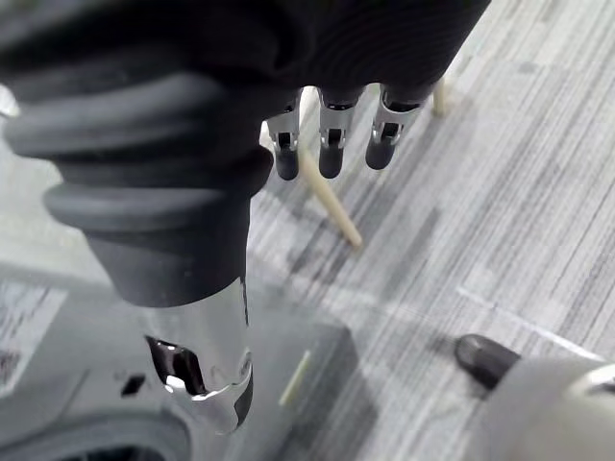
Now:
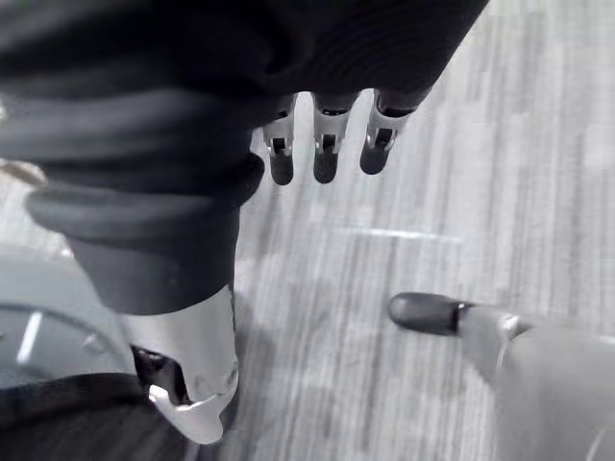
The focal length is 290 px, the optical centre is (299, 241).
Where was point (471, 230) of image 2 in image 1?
out of view
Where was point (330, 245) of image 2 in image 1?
[488, 329]
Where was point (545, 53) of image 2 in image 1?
out of view
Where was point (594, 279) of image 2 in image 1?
out of view
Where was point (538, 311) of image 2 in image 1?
out of view
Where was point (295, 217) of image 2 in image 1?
[450, 273]
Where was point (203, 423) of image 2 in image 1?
on the gripper
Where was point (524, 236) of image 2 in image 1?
out of view
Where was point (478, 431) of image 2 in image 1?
out of view
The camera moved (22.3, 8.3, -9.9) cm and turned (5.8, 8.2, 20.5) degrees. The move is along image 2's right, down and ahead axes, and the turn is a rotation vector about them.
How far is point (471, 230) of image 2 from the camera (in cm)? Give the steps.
In image 1: out of view, so can't triangulate
Depth ≈ 53.0 cm
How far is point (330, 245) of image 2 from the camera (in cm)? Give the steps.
In image 1: (488, 329)
Lens distortion: small
With the camera's turn undone = (488, 329) rotated by (-5.8, -8.2, -20.5) degrees = (460, 291)
Shift in x = 460 - 330 = 130 px
Pixels from centre = 460 - 299 = 161 px
Depth = (focal length × move right - pixels from centre × move ahead) / shift = (290 × 22.3 - 161 × (-9.9)) / 130 = (6467 - (-1593.9)) / 130 = 8060.9 / 130 = 62.0 cm
